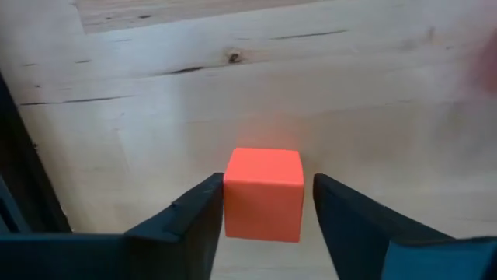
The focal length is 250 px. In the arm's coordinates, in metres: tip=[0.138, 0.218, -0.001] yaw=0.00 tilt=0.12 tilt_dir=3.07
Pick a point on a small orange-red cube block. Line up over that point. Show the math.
Small orange-red cube block: pixel (264, 195)
Where the gripper would land: (273, 186)
Error right in the image ≈ -0.002 m
Error up in the image ≈ 0.005 m, ignoring height (the point only appears below the landing spot because of the viewpoint)
Image right, in the arm's axes = (cos(yaw), sin(yaw)) = (cos(0.00), sin(0.00)) = (1.000, 0.000)
Image up, in the arm's axes = (-sin(yaw), cos(yaw)) = (0.000, 1.000)
Move = error right × image right + error up × image up = -0.002 × (1.000, 0.000) + 0.005 × (0.000, 1.000) = (-0.002, 0.005) m
Goal = tip + move = (0.138, 0.218) + (-0.002, 0.005) = (0.136, 0.223) m
Distance to move = √((-0.002)² + 0.005²) = 0.005 m
Lined up before the move (within 0.02 m)? 0.005 < 0.02, so yes
